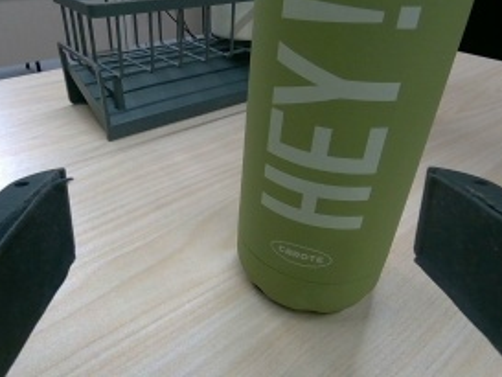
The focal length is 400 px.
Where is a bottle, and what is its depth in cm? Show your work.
Position in the image: (348, 120)
Edges: (248, 111), (429, 126)
Size in pixels = sqrt((429 - 248)^2 + (126 - 111)^2) = 182 px
Physical size ≈ 6.2 cm
Distance from the camera = focal length * physical size / size in pixels = 400 * 6.2 / 182 = 13.6 cm
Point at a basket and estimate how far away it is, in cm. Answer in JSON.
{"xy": [146, 74], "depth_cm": 36.6}
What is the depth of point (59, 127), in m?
0.341
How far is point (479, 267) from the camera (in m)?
0.077
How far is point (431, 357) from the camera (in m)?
0.160
